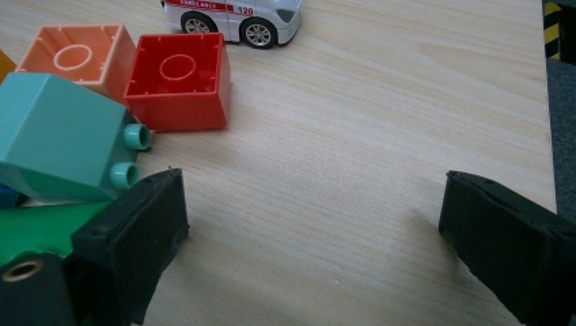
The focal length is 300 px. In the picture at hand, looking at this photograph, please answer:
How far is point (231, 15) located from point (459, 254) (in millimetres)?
126

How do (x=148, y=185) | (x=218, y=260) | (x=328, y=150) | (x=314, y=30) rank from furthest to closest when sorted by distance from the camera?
(x=314, y=30), (x=328, y=150), (x=218, y=260), (x=148, y=185)

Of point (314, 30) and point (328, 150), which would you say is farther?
point (314, 30)

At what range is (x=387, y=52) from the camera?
0.142m

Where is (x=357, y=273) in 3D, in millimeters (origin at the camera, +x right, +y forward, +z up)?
(22, 93, -35)

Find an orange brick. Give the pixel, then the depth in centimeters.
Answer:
[75, 57], 10.9 centimeters

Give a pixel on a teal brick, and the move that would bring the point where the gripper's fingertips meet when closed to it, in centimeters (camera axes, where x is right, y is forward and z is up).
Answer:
[57,136], offset (-7.7, -2.6, 1.4)

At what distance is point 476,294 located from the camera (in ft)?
0.297

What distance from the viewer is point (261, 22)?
0.130m

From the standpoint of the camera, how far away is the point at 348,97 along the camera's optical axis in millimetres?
128

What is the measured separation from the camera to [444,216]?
90 millimetres

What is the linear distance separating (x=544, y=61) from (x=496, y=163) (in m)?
0.069

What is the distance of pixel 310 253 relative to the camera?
0.316ft

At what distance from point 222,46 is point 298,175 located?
0.182ft

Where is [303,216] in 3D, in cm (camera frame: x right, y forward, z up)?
(0.6, 10.2, -1.9)

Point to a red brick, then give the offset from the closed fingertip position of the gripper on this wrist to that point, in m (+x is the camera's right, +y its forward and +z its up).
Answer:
(178,80), offset (-0.047, -0.010, 0.035)

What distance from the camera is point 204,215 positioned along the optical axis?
0.336 feet

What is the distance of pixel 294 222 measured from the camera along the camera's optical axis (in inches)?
3.99

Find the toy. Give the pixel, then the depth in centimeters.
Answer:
(234, 16), 13.0 centimeters

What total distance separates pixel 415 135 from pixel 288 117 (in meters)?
0.052
